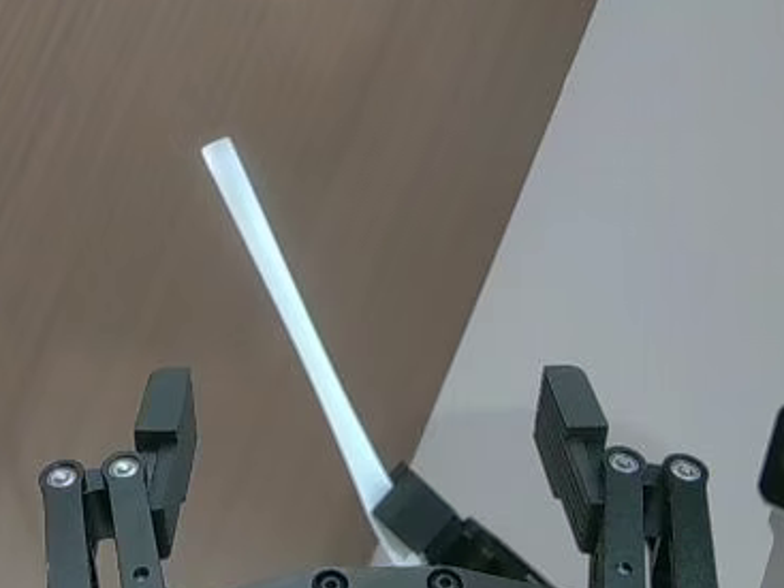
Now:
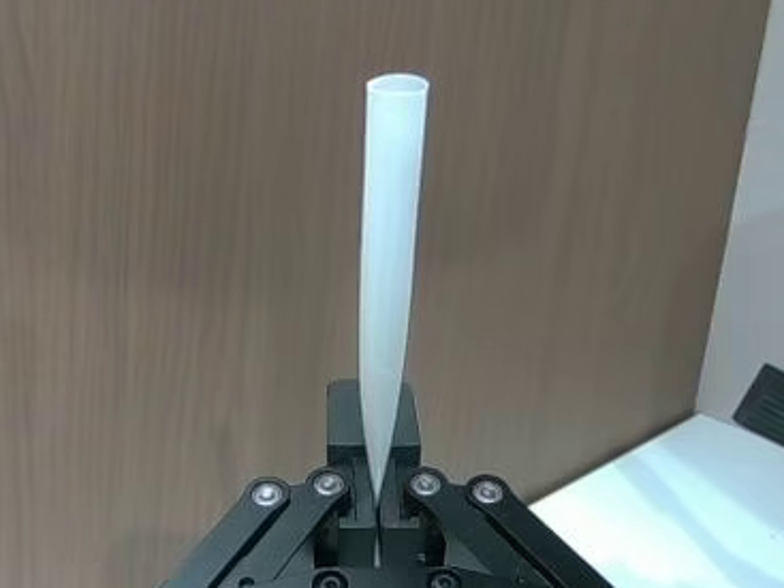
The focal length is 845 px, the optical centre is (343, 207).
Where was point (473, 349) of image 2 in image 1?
[235, 423]
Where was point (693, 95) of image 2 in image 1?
[471, 255]
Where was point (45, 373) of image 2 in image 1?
out of view
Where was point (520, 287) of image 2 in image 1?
[289, 378]
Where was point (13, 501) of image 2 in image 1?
out of view
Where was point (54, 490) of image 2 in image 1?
out of view
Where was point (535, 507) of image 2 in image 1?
out of view
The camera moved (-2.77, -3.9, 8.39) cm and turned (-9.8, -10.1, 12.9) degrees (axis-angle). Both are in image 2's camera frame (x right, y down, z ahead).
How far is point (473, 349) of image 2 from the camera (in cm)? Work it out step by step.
Match in image 1: (235, 423)
Lens distortion: small
With the camera's turn undone = (235, 423) rotated by (9.8, 10.1, -12.9) degrees = (418, 276)
Disparity in y = 276 - 349 = -73 px
Pixels from centre = 276 - 207 = 69 px
Depth = (focal length · move down - pixels from centre · move ahead) / disparity = (845 · (-3.9) - 69 · 8.39) / (-73) = (-3295.5 - 578.91) / (-73) = -3874.41 / (-73) = 53.1 cm
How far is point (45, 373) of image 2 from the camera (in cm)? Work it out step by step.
Match in image 1: out of view, so can't triangulate
Depth ≈ 33.9 cm
